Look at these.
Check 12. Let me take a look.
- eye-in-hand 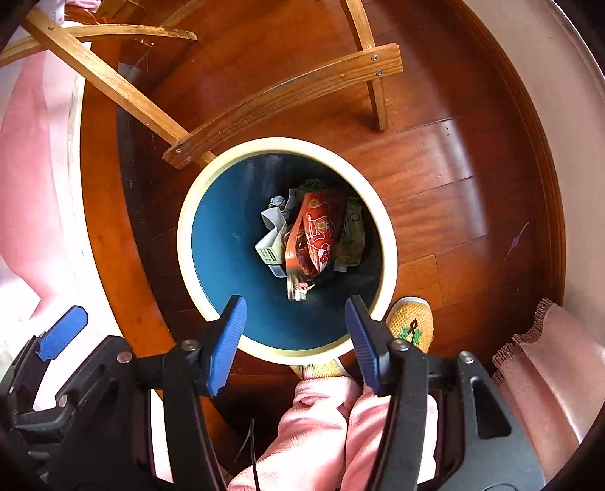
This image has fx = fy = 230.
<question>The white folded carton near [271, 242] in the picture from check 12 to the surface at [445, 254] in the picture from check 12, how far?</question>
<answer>~363 mm</answer>
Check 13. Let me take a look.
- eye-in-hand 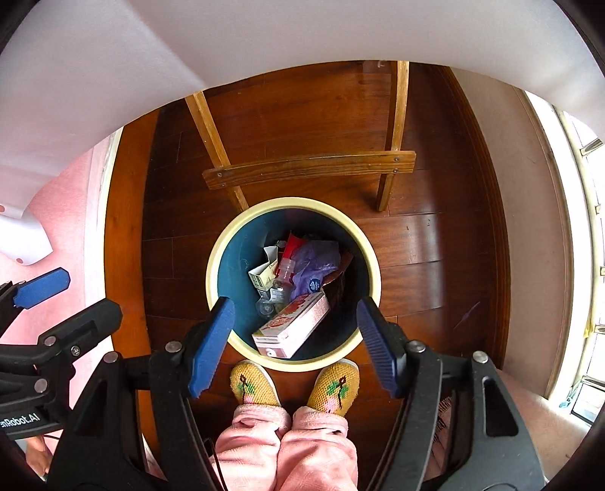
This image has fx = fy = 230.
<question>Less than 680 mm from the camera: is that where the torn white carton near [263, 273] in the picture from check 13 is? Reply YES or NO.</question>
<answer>YES</answer>
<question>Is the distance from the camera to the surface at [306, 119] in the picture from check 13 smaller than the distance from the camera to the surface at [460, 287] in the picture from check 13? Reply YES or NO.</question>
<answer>NO</answer>
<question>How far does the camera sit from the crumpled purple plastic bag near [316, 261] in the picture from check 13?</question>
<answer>Its depth is about 447 mm.</answer>
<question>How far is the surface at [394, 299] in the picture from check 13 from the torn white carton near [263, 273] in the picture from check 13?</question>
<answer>That's roughly 337 mm.</answer>
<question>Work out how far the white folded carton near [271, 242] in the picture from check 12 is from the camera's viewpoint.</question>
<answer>Estimated at 391 mm.</answer>
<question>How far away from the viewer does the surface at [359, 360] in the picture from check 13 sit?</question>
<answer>That's 534 mm.</answer>
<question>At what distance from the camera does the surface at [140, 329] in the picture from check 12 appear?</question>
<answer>Roughly 400 mm from the viewpoint.</answer>
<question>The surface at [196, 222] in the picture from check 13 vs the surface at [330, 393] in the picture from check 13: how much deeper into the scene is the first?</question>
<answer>Close to 162 mm.</answer>
